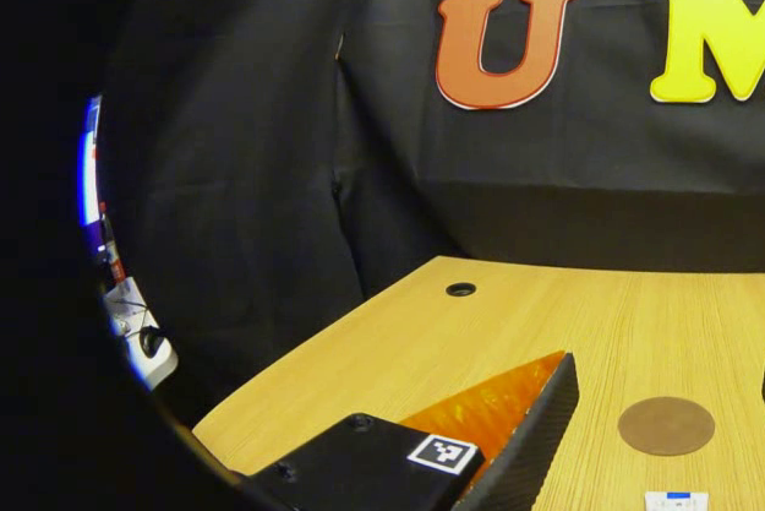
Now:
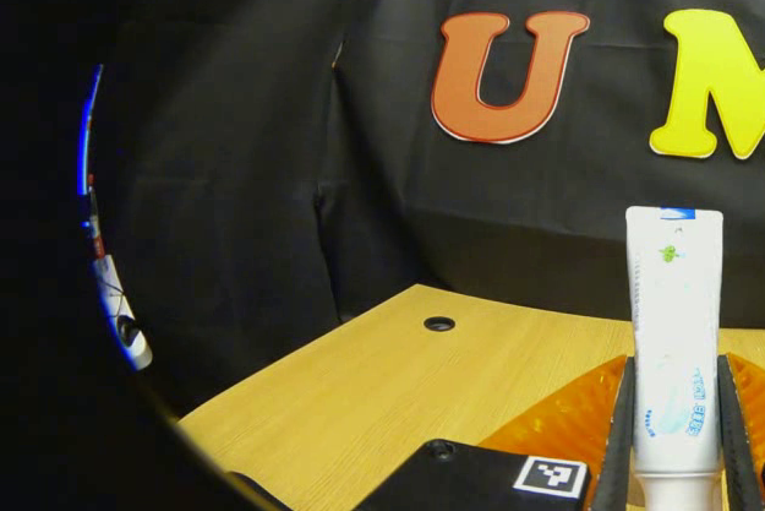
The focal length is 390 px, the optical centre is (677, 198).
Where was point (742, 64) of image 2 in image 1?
[733, 10]
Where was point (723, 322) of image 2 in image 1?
[738, 267]
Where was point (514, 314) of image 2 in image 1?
[535, 272]
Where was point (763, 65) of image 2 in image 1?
[754, 10]
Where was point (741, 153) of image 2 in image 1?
[740, 95]
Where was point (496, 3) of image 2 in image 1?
out of view
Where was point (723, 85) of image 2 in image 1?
[717, 31]
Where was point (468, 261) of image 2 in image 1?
[485, 226]
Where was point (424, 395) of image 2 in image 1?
[448, 353]
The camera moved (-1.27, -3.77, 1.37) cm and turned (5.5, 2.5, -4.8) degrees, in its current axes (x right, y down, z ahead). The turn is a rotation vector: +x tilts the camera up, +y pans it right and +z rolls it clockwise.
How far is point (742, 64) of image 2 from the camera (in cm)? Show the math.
In image 1: (733, 10)
Lens distortion: too large to triangulate
Depth by eye: about 60.9 cm
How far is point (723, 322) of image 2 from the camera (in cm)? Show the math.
In image 1: (738, 267)
Lens distortion: too large to triangulate
Depth by eye: about 64.5 cm
